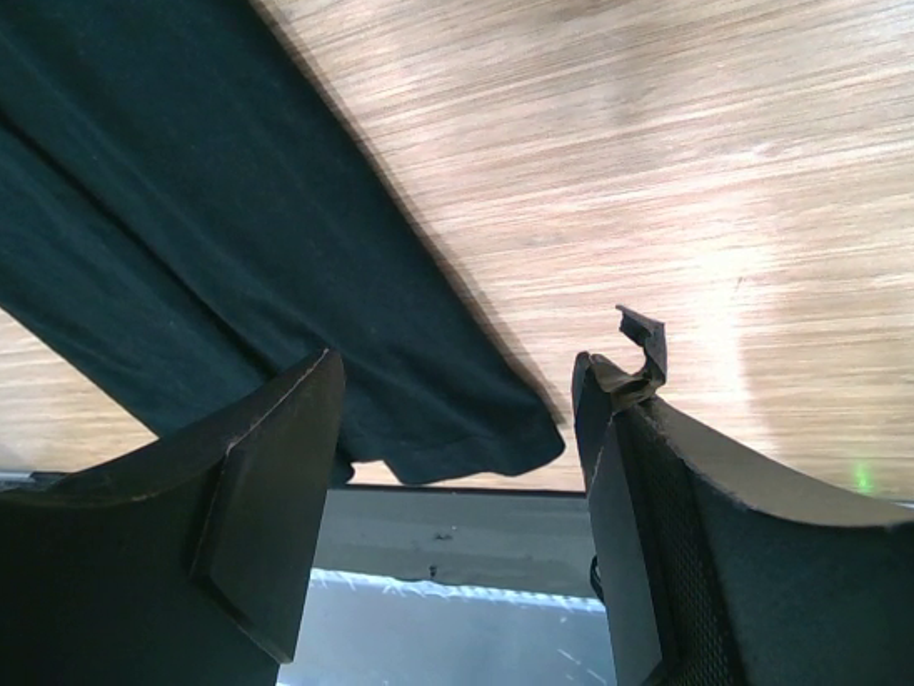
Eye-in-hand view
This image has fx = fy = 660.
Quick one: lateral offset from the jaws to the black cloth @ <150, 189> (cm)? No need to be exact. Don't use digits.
eleven centimetres left
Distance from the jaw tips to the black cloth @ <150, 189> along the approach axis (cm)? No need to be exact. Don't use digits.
ten centimetres
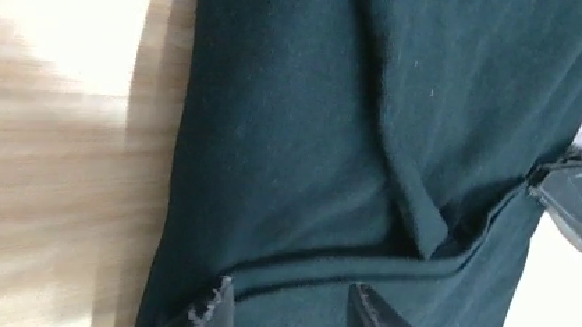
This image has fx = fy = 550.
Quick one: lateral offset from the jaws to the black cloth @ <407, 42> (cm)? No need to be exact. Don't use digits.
three centimetres right
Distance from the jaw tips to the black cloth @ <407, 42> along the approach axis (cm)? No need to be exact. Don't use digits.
six centimetres
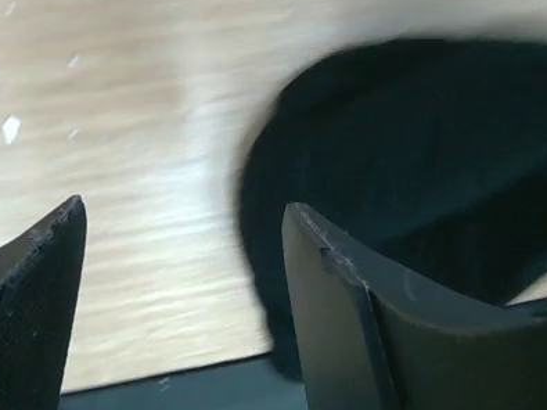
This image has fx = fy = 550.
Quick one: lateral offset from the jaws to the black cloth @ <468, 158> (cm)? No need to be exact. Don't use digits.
twenty-two centimetres right
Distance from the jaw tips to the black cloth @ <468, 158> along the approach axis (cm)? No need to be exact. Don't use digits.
nineteen centimetres
